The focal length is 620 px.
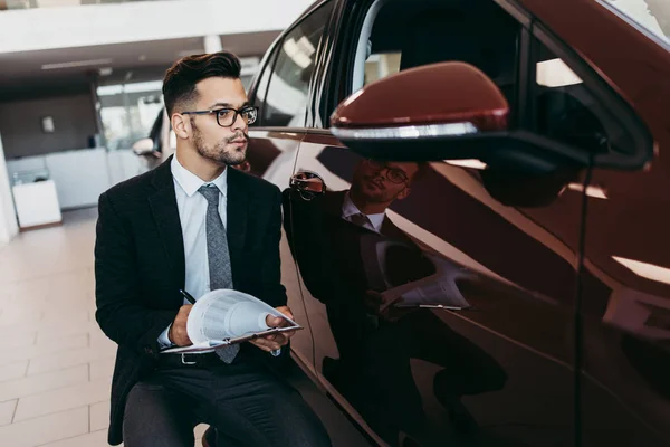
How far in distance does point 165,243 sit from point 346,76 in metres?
0.65

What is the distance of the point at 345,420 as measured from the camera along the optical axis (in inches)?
60.6

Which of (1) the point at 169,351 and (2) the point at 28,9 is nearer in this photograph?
(1) the point at 169,351

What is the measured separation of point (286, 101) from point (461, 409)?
1493 mm

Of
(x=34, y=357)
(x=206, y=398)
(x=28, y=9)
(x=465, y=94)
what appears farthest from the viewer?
(x=28, y=9)

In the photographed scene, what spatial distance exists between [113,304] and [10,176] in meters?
11.2

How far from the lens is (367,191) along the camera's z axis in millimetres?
1272

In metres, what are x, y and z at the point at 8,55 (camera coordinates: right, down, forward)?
(-5.03, -2.59, 9.61)

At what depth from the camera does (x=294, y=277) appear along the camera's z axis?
1.74 metres

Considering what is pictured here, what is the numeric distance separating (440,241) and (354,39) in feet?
2.79

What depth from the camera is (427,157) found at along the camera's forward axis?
879mm

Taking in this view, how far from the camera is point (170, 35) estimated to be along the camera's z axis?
9750mm

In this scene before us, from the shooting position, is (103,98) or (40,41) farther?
(103,98)

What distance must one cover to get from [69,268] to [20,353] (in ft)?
8.47

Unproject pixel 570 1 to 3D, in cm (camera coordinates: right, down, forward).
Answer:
(34, -32, 90)

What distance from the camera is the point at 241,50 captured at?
13.4 metres

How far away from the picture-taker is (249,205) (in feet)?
5.48

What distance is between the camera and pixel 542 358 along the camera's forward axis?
82 cm

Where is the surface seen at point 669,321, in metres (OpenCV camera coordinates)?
(0.36, 0.11, 0.68)

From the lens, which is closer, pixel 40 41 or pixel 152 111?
pixel 40 41

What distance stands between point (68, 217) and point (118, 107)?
6119 millimetres

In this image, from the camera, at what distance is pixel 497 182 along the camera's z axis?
2.95ft

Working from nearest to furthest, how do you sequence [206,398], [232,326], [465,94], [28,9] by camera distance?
[465,94], [232,326], [206,398], [28,9]
